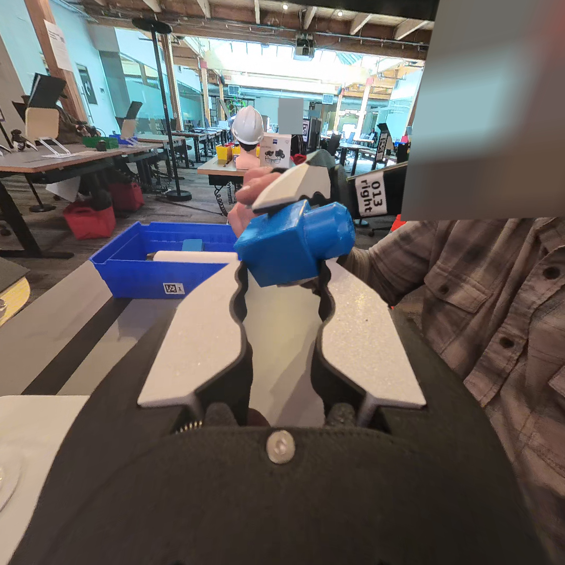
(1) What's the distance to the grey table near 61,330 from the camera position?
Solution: 17.1 in
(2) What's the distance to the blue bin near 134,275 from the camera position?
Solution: 18.8 in
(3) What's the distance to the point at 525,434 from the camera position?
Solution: 9.4 in
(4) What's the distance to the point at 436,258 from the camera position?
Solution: 15.3 in
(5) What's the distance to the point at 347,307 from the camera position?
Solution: 3.6 in
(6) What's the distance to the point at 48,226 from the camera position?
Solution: 99.7 in
